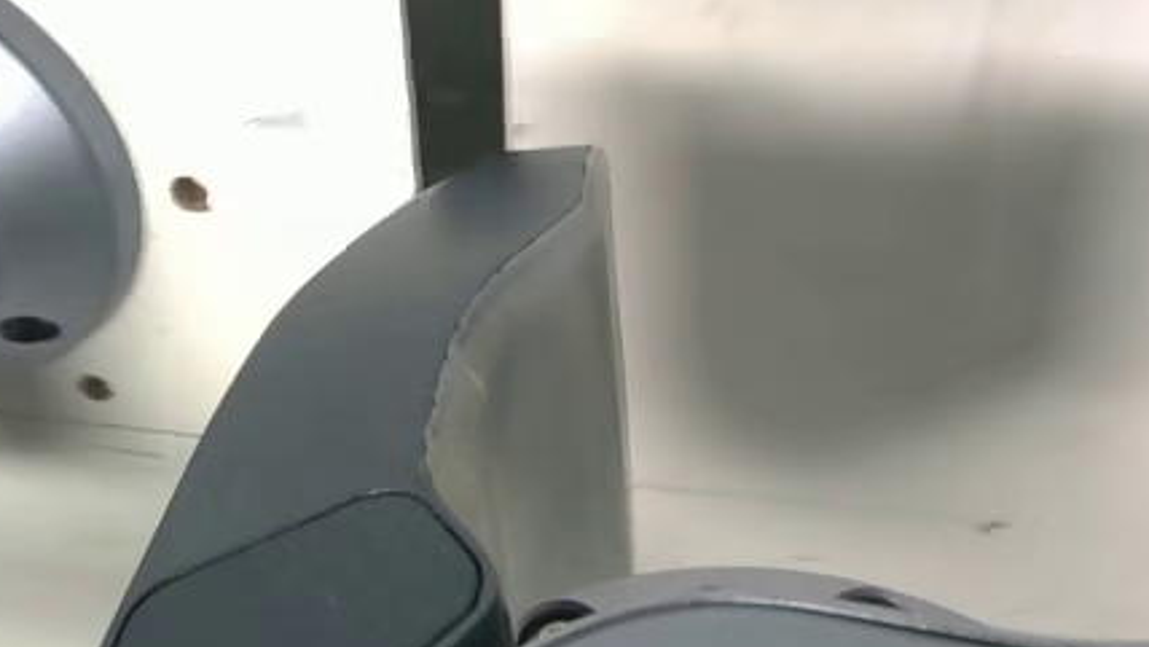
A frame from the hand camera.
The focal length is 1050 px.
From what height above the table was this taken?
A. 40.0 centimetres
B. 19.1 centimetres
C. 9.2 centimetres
B. 19.1 centimetres
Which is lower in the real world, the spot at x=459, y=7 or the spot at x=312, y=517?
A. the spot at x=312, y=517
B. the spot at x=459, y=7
B. the spot at x=459, y=7
